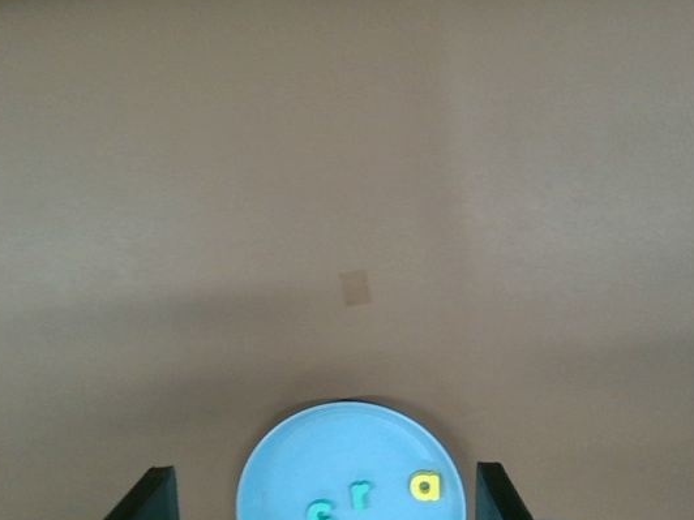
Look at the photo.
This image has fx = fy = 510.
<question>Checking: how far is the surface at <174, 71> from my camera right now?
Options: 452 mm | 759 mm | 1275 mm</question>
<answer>452 mm</answer>
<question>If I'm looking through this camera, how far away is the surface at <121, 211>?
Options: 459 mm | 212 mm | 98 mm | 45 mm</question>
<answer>459 mm</answer>
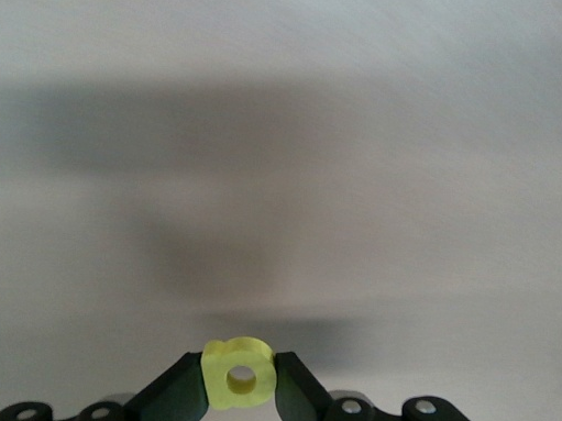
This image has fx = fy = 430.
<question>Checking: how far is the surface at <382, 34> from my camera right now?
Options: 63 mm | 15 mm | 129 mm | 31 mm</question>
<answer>129 mm</answer>
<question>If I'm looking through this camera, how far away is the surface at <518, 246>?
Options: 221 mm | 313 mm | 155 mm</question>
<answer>155 mm</answer>
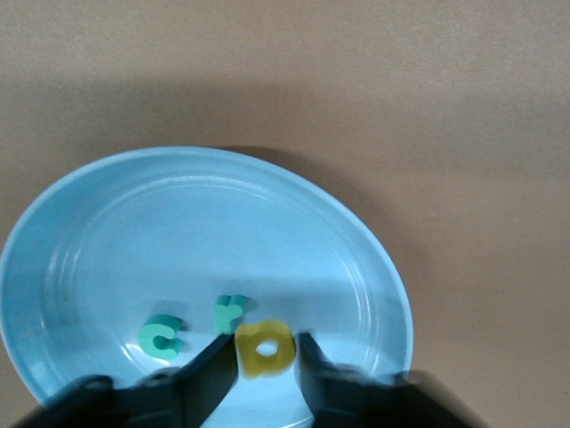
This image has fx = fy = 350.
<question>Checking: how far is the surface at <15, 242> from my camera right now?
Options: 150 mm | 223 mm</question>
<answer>150 mm</answer>
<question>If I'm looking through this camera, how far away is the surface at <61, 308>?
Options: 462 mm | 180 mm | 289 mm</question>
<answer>180 mm</answer>
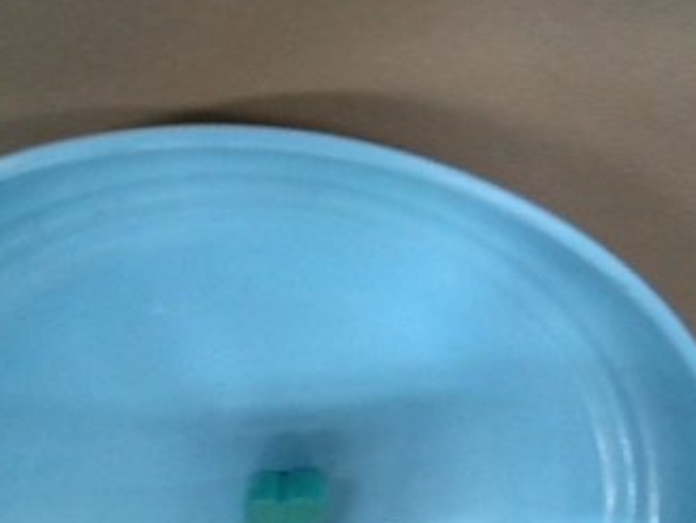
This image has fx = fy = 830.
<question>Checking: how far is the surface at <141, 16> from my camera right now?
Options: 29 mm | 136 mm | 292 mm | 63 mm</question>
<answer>136 mm</answer>
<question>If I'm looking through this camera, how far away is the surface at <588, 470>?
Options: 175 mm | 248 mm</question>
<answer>175 mm</answer>
